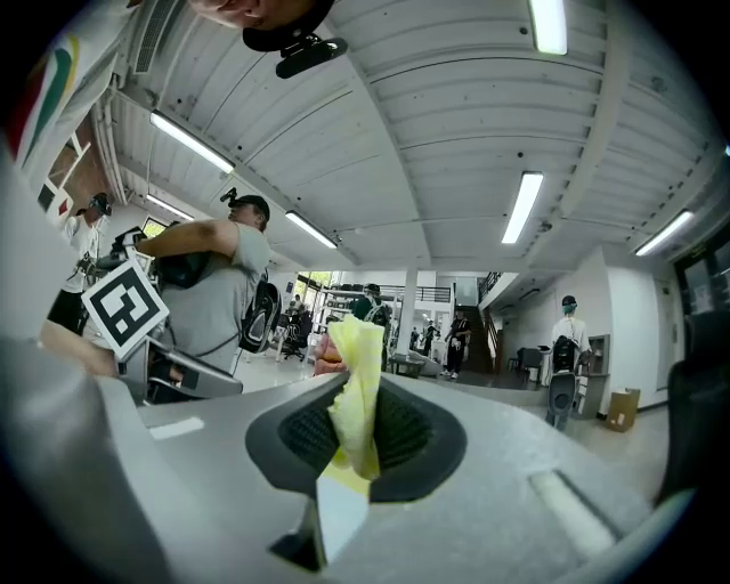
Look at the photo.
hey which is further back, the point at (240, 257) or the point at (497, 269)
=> point at (497, 269)
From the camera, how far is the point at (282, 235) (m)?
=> 3.72
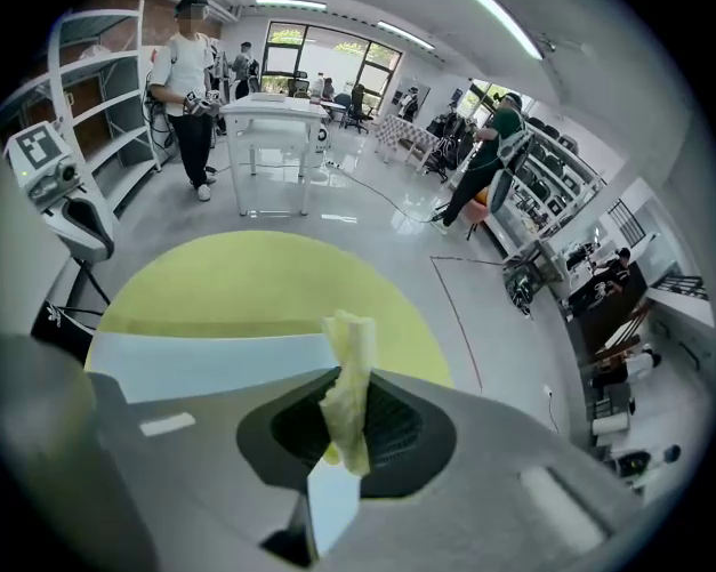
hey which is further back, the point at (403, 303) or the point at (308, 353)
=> point at (403, 303)
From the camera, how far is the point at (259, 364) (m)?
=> 0.14
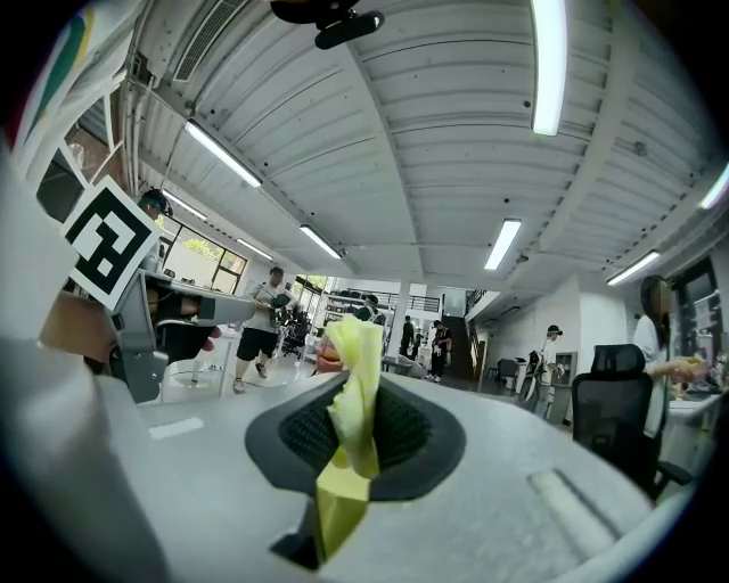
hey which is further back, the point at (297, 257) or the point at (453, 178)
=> point at (297, 257)
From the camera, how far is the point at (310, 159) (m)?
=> 1.80
